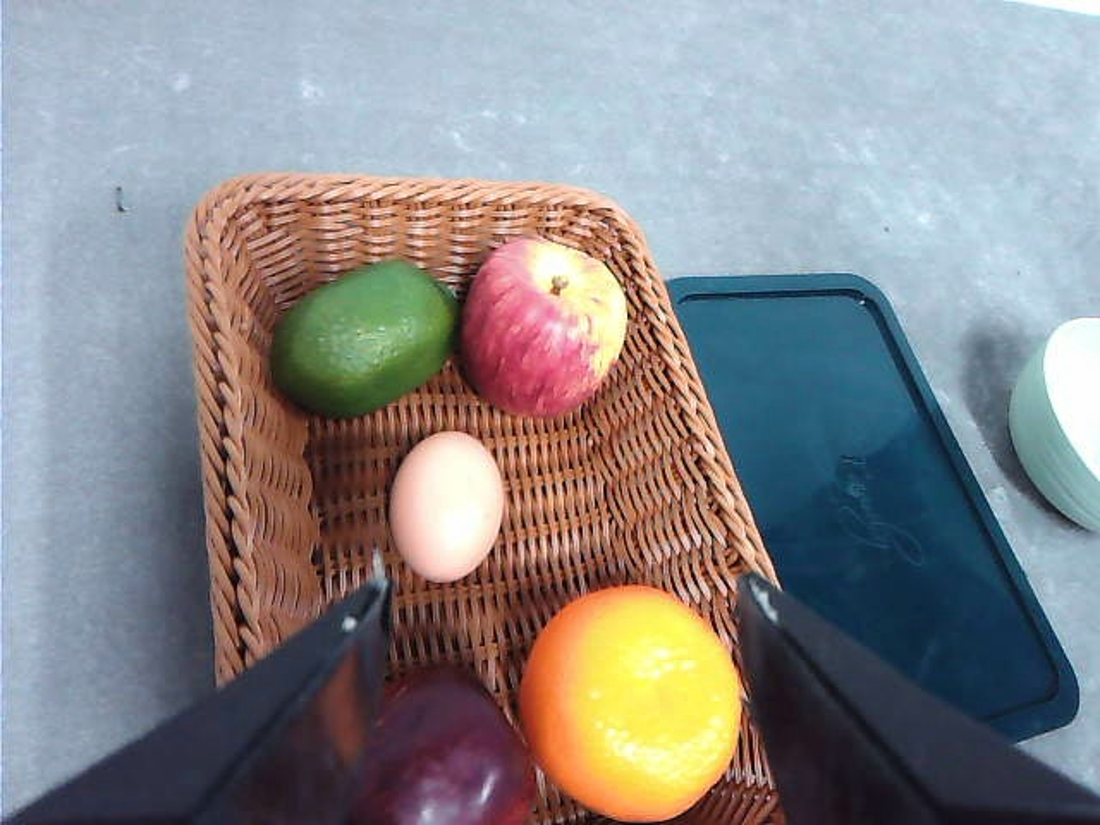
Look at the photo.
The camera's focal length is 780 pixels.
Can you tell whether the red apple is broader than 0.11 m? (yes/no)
No
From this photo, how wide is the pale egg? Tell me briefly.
Edge to edge, the pale egg spans 0.04 m.
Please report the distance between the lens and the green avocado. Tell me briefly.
The green avocado sits 0.30 m from the camera.
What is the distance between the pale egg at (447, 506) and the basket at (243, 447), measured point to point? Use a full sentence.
The 3D distance between the pale egg and the basket comes to 0.07 m.
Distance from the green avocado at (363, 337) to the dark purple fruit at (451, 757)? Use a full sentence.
In the real scene, the dark purple fruit and the green avocado are separated by 0.16 m, point to point.
